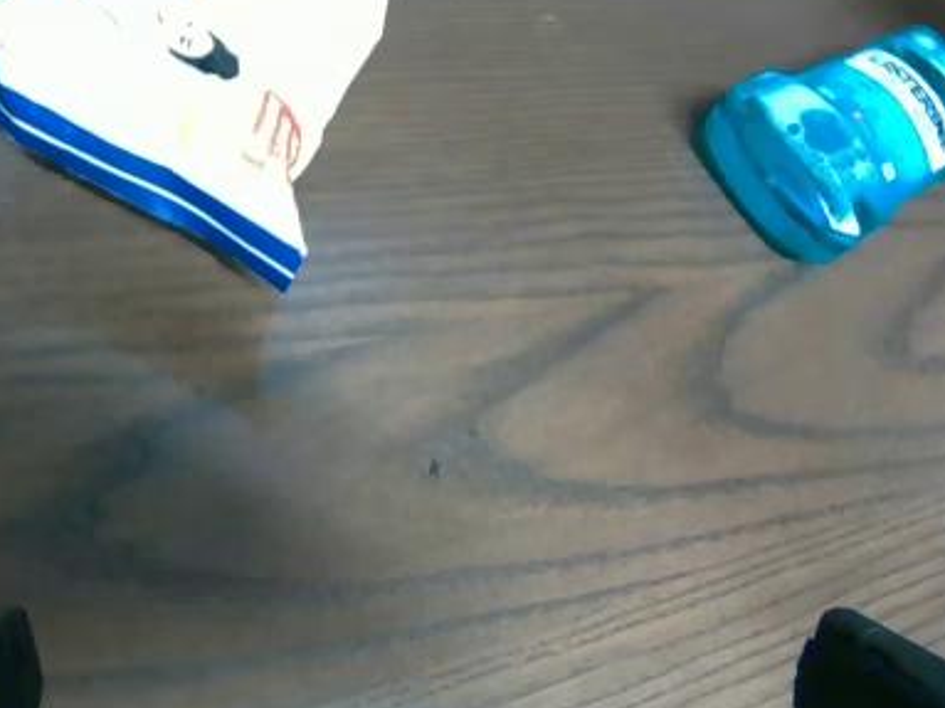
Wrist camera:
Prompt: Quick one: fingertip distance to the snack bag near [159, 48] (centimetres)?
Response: 15.5 cm in a straight line.

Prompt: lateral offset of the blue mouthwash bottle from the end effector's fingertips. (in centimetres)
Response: 15.0 cm to the right or so.

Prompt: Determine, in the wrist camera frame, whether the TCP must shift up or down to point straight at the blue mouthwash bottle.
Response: Up, toward the blue mouthwash bottle.

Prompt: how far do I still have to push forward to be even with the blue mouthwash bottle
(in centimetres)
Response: It's 22.5 cm.

